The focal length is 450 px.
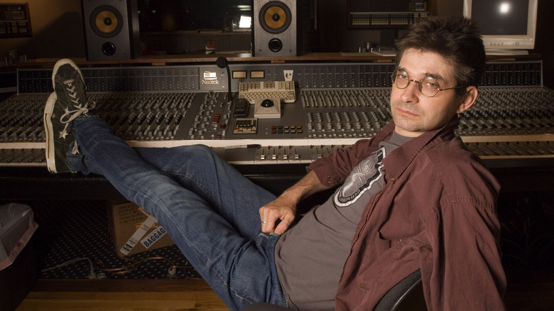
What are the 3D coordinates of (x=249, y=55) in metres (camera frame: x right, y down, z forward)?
(-0.14, -0.52, 2.30)

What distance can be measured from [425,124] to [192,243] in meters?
0.73

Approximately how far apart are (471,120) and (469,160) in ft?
3.03

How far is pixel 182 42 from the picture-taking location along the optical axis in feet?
18.0

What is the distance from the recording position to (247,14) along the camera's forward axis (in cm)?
563

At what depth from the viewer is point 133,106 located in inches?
77.0

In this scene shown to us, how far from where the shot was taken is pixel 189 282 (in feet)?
6.83

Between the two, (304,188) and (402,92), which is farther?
(304,188)

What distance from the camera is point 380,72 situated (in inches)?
84.4

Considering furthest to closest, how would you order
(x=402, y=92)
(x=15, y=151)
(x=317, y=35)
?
(x=317, y=35) > (x=15, y=151) > (x=402, y=92)

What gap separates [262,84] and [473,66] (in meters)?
1.17

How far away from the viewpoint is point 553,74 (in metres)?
2.62

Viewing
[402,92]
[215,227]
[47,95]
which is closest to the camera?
[402,92]

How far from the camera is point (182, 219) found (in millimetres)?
1352

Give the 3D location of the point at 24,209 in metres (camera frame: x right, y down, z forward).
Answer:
(-1.12, 0.24, 1.98)

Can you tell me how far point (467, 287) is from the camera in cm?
81

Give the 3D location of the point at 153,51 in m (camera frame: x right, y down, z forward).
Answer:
(-1.26, -1.06, 4.56)

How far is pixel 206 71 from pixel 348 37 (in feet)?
9.03

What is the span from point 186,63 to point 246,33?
3.07m

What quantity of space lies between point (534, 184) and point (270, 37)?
51.8 inches

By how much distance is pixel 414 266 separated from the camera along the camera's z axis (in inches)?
34.3

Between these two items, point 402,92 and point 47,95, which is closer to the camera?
point 402,92

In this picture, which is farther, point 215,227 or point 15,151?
point 15,151
